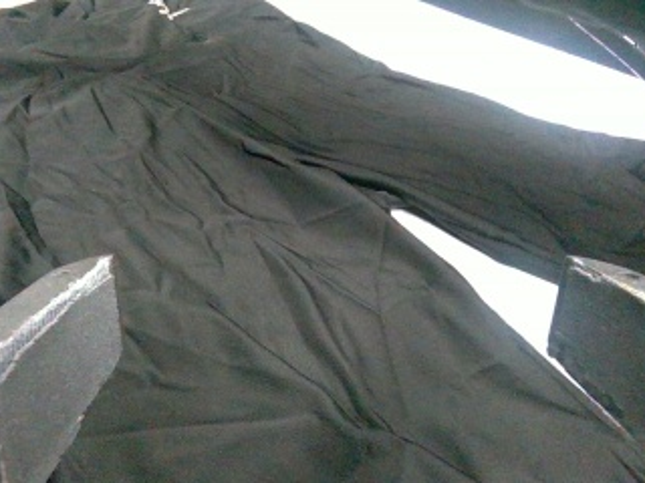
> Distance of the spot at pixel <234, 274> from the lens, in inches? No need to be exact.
Roughly 7 inches from the viewpoint.
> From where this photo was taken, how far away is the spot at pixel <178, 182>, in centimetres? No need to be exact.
It's about 21 centimetres away.
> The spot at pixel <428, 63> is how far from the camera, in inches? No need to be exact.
I'd say 16 inches.
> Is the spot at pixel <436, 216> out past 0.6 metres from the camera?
no
